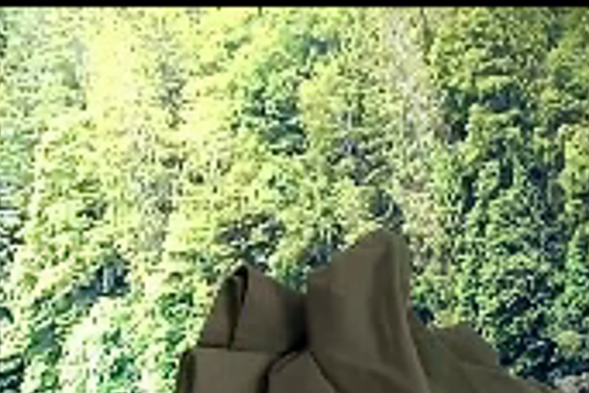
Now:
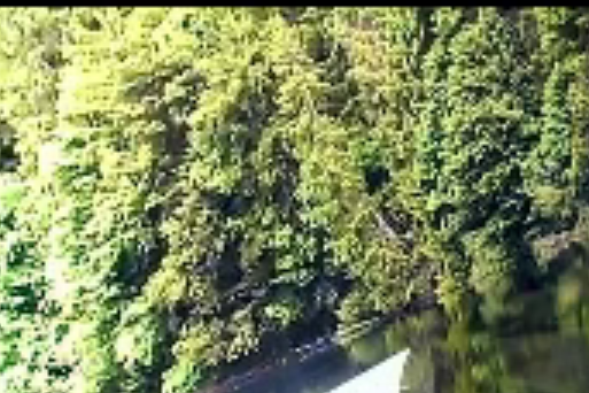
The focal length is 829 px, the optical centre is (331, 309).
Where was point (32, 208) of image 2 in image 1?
[134, 329]
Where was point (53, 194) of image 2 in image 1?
[153, 317]
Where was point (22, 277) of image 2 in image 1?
[120, 387]
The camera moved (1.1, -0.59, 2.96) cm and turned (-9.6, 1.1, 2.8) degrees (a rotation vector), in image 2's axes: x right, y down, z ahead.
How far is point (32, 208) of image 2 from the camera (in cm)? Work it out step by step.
Match in image 1: (134, 329)
Lens distortion: small
Without the rotation = (134, 329) rotated by (9.6, -1.1, -2.8) degrees = (113, 199)
Disparity in x = 113 - 32 = 81 px
Pixels from centre = 113 - 331 = -218 px
Depth = (focal length * move right - pixels from centre * move ahead) / disparity = (829 * 1.1 - (-218) * 2.96) / 81 = (911.9 - (-645.28)) / 81 = 1557.18 / 81 = 19.2 cm
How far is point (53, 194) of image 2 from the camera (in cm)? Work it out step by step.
Match in image 1: (153, 317)
Lens distortion: small
Without the rotation = (153, 317) rotated by (9.6, -1.1, -2.8) degrees = (131, 186)
Disparity in x = 131 - 53 = 78 px
Pixels from centre = 131 - 331 = -200 px
Depth = (focal length * move right - pixels from centre * move ahead) / disparity = (829 * 1.1 - (-200) * 2.96) / 78 = (911.9 - (-592)) / 78 = 1503.9 / 78 = 19.3 cm
